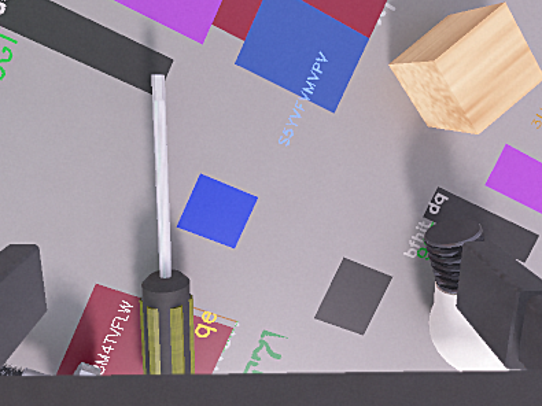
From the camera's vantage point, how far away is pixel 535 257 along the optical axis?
10.11 inches

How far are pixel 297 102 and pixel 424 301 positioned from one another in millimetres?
125

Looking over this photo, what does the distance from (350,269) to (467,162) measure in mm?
79

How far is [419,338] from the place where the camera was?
0.825 feet

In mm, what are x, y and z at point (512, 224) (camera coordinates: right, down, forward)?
(127, 11, 248)

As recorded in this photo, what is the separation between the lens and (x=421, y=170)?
0.746 ft

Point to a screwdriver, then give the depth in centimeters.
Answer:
(165, 284), 19.1 centimeters

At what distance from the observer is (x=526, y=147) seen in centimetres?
23.8

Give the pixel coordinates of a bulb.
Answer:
(443,312)

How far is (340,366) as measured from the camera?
244 mm

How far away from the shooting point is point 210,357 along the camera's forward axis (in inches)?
8.86

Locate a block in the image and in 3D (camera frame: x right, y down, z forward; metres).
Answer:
(468, 69), at (0.077, -0.052, 0.180)

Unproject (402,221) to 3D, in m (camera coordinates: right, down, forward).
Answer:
(0.065, 0.009, 0.232)

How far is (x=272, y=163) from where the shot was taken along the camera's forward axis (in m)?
0.209

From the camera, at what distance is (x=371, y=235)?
23.0 centimetres

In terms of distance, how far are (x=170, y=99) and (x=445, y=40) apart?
115 millimetres
